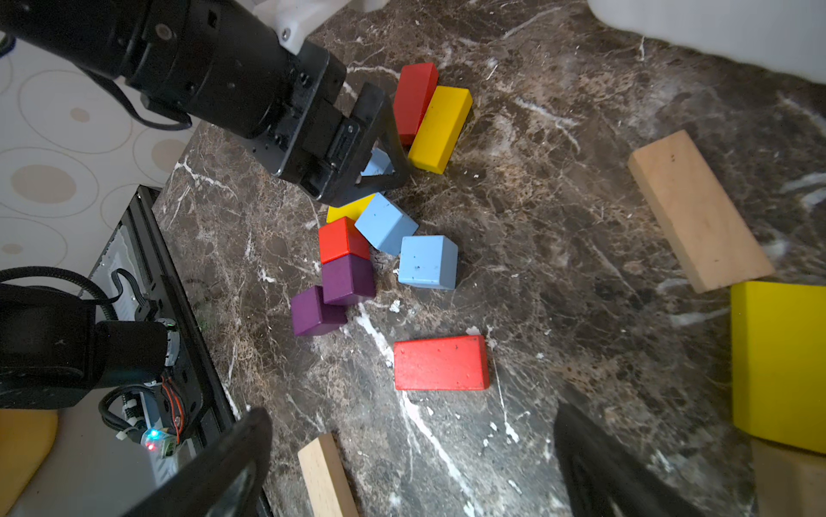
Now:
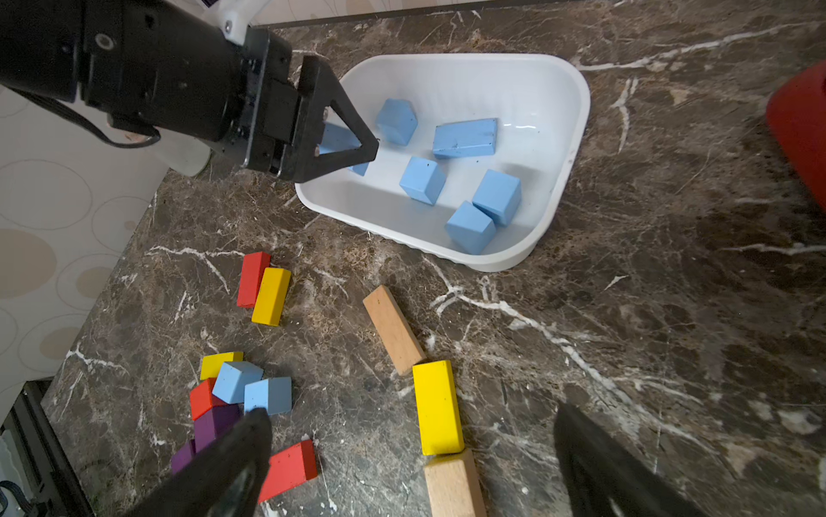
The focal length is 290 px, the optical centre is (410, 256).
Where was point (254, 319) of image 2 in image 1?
[412, 157]
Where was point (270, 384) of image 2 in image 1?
[443, 243]
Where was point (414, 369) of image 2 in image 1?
[749, 286]
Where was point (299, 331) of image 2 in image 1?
[477, 187]
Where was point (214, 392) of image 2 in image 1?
[360, 232]
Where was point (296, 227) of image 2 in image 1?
[487, 35]
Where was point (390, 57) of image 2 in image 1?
out of view
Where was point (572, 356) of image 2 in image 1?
out of view
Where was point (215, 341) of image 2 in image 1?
hidden
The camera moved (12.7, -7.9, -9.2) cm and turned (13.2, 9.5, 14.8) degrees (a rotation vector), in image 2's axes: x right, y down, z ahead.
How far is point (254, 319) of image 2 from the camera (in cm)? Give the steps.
Same point in image 1: (412, 157)
Lens distortion: small
Corrected for the turn = (412, 157) rotated by (-13.2, -9.5, -14.8) degrees = (349, 234)
Shift in x = 349 − 254 = 95 px
Pixels from centre = 349 − 410 = -61 px
Depth = (focal length × move right − pixels from centre × move ahead) ÷ shift = (290 × 12.7 − (-61) × (-9.2)) ÷ 95 = (3683 − 561.2) ÷ 95 = 3121.8 ÷ 95 = 32.9 cm
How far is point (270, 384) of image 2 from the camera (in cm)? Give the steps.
Same point in image 1: (443, 243)
Lens distortion: small, but non-square pixels can throw off triangulation
Depth by eye ≈ 27.4 cm
